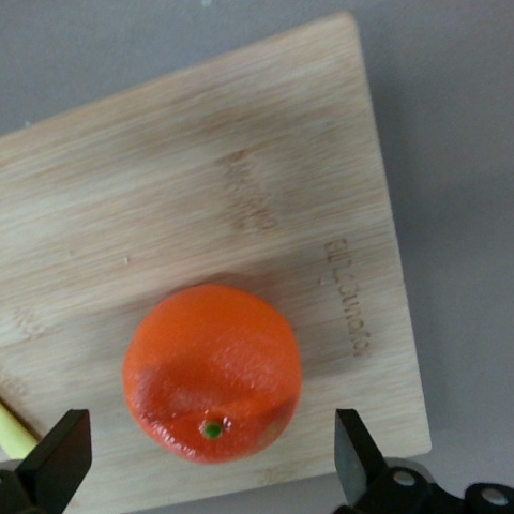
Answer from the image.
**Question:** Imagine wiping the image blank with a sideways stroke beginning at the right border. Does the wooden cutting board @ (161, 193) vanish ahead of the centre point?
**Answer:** no

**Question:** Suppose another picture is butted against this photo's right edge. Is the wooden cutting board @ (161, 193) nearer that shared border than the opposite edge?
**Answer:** no

